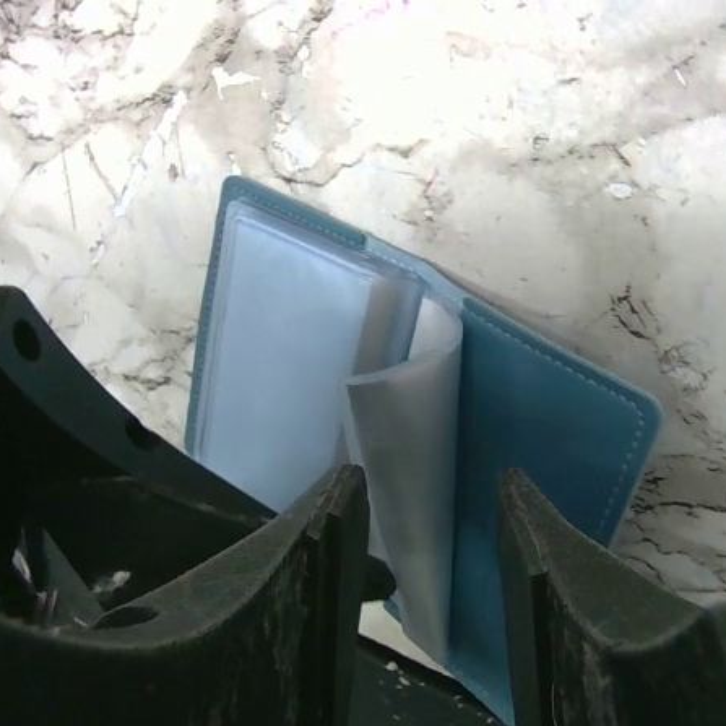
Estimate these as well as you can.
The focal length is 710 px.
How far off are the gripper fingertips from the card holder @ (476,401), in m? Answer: Roughly 0.031 m.
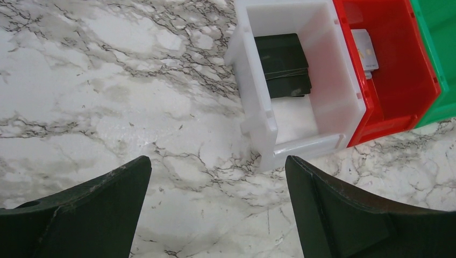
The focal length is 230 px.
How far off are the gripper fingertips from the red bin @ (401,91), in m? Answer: Roughly 0.311 m.
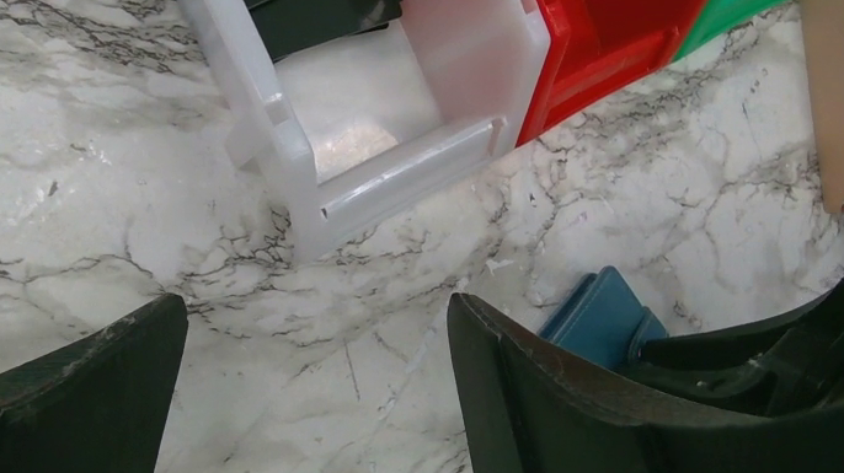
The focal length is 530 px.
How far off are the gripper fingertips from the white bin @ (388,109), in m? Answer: Roughly 0.148 m.
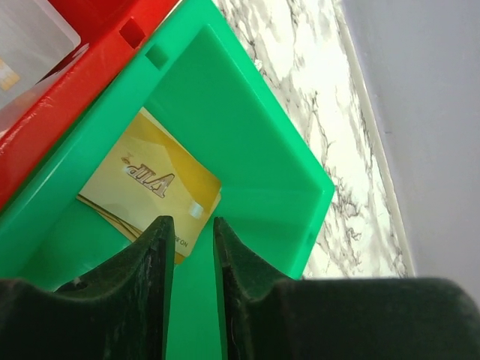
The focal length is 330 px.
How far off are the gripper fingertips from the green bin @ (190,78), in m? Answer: Roughly 0.064 m.
